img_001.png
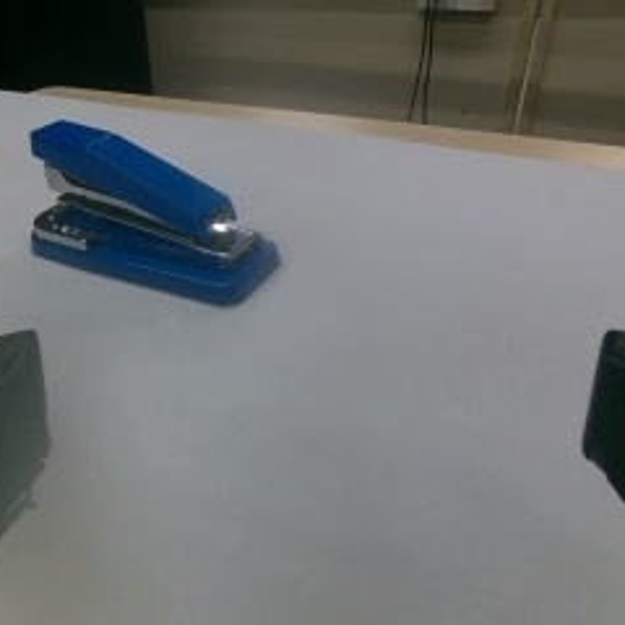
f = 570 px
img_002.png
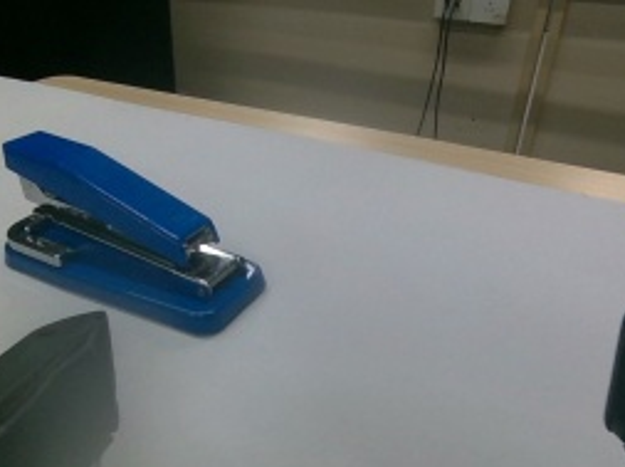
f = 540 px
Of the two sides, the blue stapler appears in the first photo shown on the left.
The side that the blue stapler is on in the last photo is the left.
